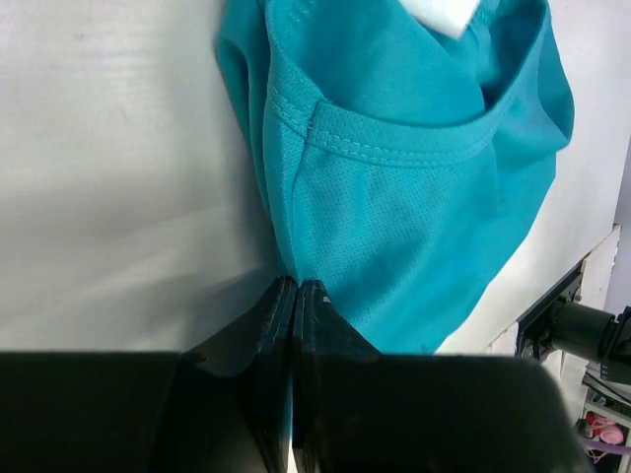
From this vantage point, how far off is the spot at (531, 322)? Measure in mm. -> about 439 millimetres
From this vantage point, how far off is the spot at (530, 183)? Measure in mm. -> about 258 millimetres
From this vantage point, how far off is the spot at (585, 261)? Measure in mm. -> about 547 millimetres
